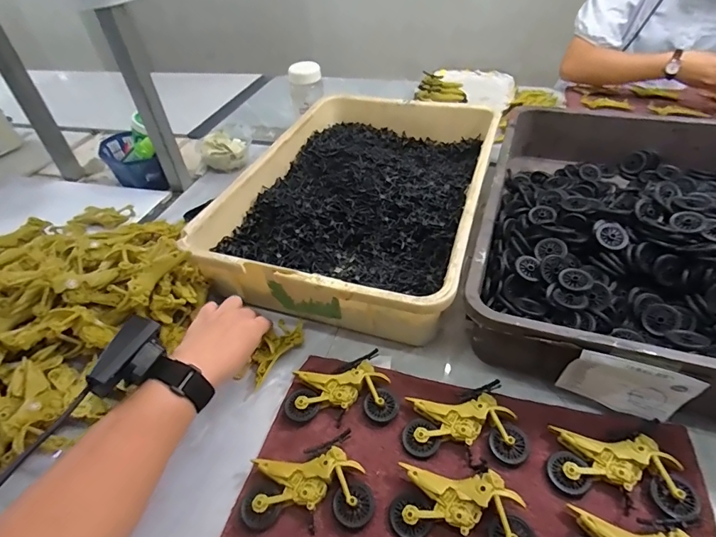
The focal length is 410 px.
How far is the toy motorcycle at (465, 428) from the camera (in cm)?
41.3
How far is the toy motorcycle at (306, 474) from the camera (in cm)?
38.1
